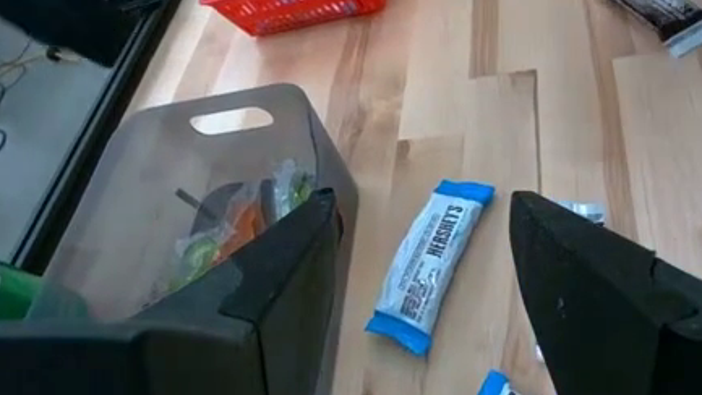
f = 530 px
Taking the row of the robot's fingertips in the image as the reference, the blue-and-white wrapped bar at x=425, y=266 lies below it.
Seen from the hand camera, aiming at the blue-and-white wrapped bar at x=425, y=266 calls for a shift down.
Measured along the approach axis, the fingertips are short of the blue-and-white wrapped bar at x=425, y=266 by 12 centimetres.
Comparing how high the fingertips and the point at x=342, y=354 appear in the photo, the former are higher.
